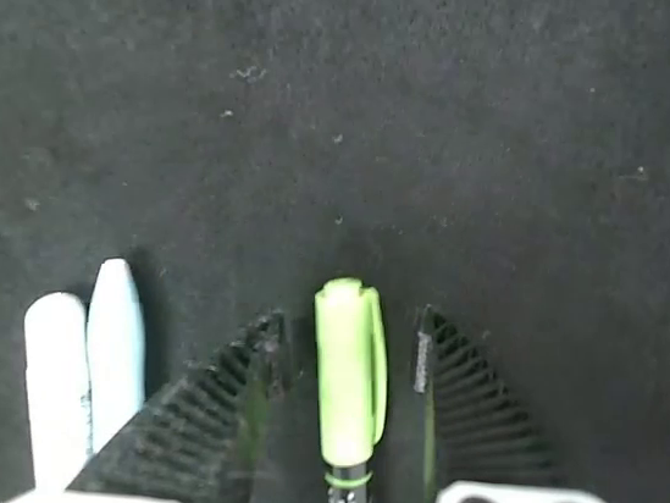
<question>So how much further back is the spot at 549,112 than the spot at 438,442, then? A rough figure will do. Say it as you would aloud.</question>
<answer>three centimetres</answer>
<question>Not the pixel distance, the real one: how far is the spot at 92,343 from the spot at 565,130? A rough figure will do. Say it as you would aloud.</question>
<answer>twelve centimetres</answer>
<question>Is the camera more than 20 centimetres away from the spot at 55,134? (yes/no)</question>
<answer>no</answer>
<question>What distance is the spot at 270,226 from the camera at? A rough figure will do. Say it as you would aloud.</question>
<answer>twelve centimetres</answer>
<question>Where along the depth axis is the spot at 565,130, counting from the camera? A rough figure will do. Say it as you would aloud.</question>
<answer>twelve centimetres</answer>
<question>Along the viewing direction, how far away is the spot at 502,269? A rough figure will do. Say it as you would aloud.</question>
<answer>thirteen centimetres</answer>
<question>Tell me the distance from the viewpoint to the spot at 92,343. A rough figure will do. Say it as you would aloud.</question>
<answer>twelve centimetres</answer>
